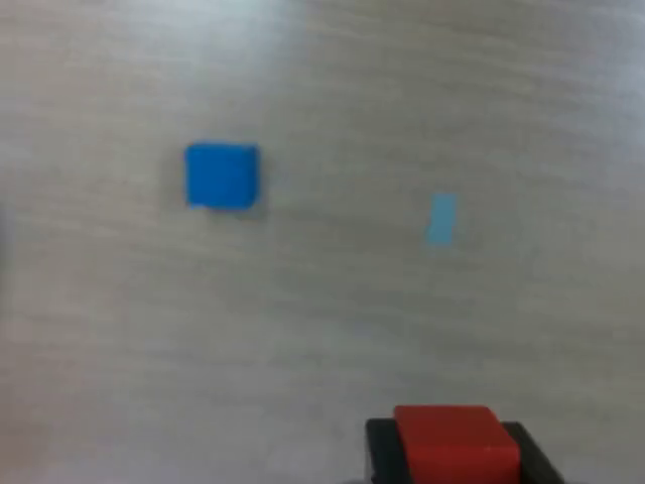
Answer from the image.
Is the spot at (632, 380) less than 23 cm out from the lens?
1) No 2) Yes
1
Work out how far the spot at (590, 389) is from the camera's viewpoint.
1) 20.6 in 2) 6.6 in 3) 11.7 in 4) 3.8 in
3
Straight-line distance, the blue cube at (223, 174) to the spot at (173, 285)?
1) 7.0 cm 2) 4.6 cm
1
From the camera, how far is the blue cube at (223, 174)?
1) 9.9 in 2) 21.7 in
1
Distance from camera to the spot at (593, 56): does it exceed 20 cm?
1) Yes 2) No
1
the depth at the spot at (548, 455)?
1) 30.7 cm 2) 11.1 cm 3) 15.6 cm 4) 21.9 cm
1
